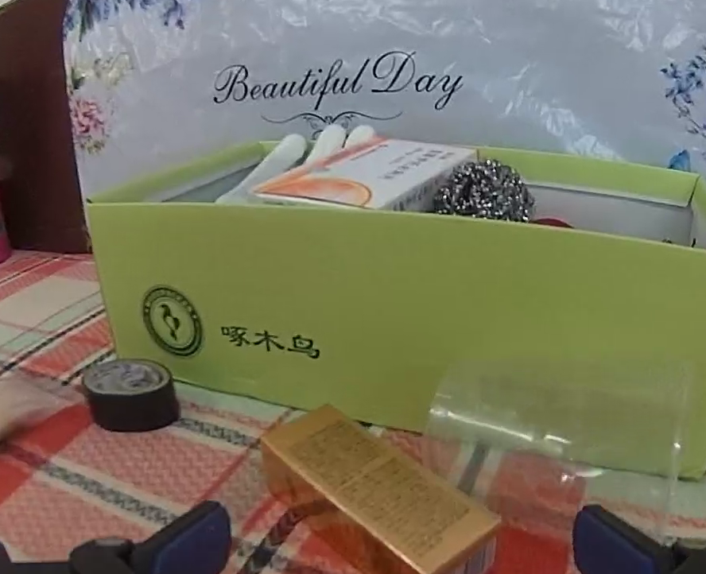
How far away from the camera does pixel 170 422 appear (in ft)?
0.792

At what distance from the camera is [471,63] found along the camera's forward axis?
32.2cm

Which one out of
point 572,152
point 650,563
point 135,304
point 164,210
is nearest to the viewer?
point 650,563

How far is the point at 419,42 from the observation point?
330 millimetres

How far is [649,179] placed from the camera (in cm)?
29.4

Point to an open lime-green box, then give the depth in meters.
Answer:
[422,320], 0.206 meters

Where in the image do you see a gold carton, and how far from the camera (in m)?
(382, 499), 0.164 m

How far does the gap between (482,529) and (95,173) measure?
1.436ft

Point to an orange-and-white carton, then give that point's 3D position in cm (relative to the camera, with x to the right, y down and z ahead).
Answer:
[374, 177], at (0.9, -4.9, 26.2)

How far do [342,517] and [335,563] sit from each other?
19 millimetres

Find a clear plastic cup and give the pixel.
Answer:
(557, 424)

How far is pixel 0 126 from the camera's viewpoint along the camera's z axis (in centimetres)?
51.3

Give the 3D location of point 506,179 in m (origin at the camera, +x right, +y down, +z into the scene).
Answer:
(0.063, -0.046, 0.239)

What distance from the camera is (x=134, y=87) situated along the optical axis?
16.50 inches

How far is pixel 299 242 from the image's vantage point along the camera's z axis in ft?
0.701

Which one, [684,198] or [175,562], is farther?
[684,198]

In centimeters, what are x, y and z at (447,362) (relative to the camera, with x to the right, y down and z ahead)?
(3.4, 2.7, 20.8)

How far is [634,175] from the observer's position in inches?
11.69

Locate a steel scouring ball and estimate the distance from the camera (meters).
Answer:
(482, 189), 0.237 meters

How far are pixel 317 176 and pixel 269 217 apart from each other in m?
0.060

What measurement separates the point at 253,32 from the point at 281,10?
1.01 inches

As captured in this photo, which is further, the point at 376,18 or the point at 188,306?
the point at 376,18
